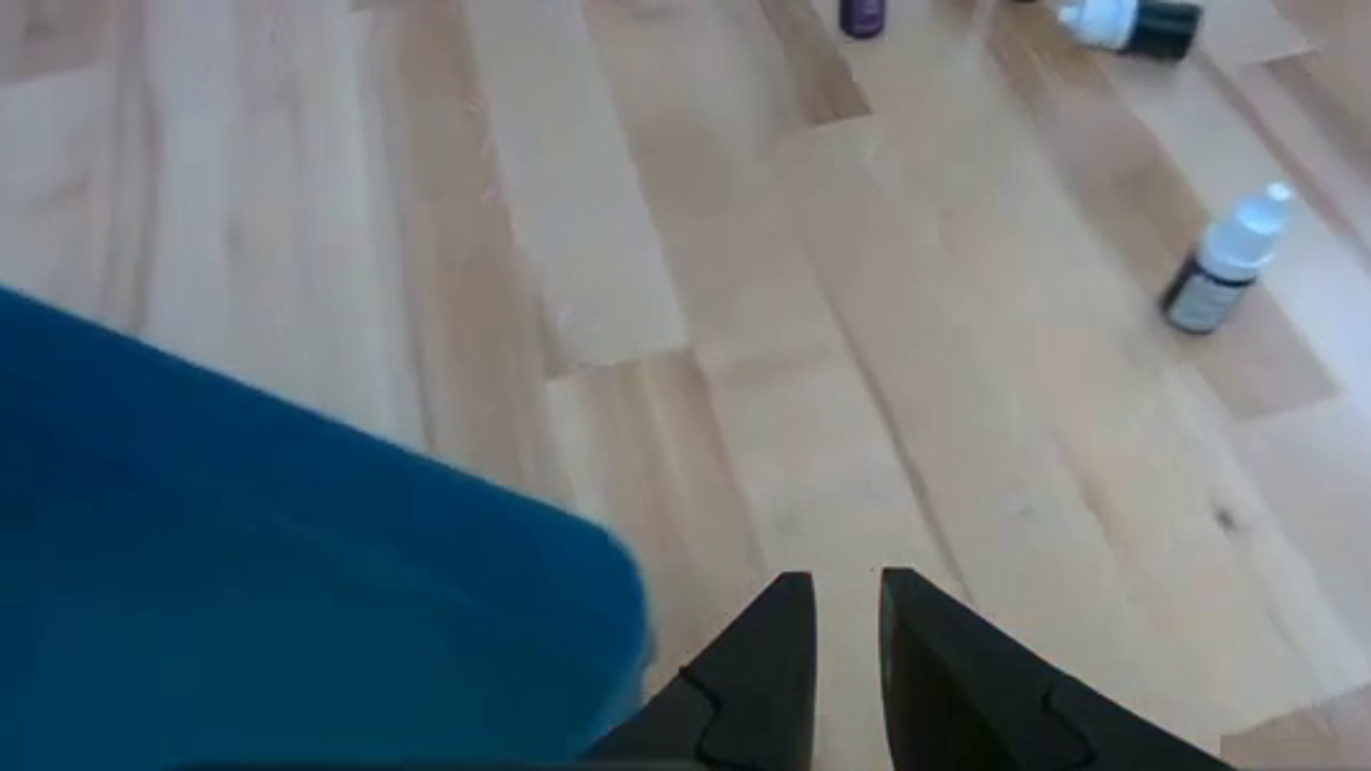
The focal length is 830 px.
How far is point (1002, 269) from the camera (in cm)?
26.1
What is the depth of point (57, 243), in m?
0.262
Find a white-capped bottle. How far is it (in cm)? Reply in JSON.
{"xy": [1221, 269], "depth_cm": 22.8}
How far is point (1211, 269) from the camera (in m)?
0.230
